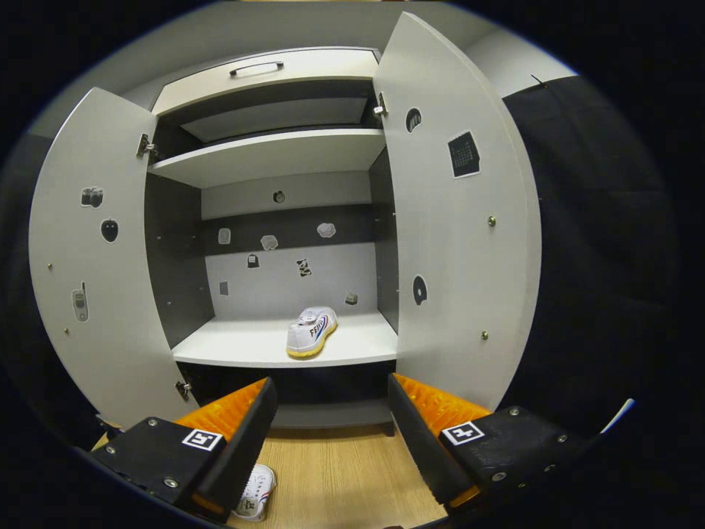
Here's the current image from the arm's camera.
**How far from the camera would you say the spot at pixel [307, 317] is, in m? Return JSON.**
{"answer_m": 0.541}

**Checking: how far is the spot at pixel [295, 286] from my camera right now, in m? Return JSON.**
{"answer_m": 0.665}

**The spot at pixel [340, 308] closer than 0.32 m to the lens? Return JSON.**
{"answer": false}

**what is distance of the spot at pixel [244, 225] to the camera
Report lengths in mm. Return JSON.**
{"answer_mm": 621}

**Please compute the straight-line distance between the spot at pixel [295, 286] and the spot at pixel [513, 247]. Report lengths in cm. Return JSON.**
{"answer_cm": 60.3}

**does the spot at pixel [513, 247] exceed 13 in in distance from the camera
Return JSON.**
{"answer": false}

